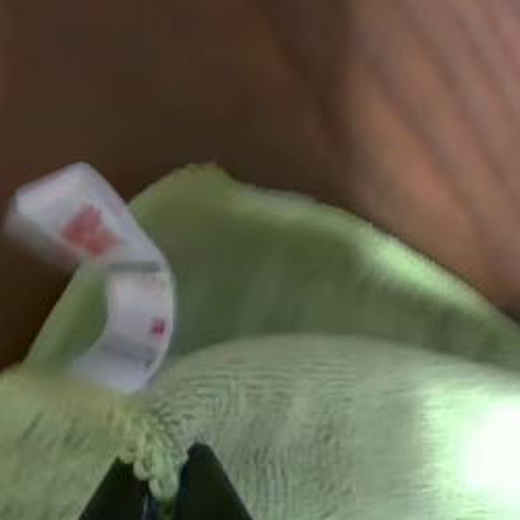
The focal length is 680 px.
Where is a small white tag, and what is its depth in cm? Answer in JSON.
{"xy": [69, 219], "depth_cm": 13.3}
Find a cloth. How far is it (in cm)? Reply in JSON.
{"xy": [462, 485], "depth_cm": 17.6}
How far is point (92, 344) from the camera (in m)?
0.14
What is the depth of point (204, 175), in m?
0.15
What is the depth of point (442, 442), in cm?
17.0
